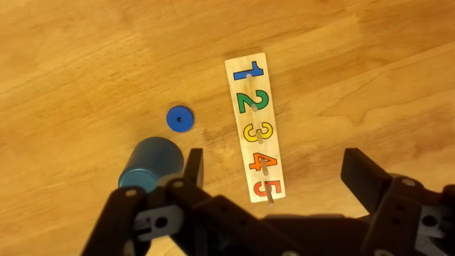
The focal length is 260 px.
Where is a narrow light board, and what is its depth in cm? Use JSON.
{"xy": [247, 71], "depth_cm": 34.7}
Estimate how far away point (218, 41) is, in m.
0.340
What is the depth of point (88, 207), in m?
0.414
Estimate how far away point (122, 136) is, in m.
0.380
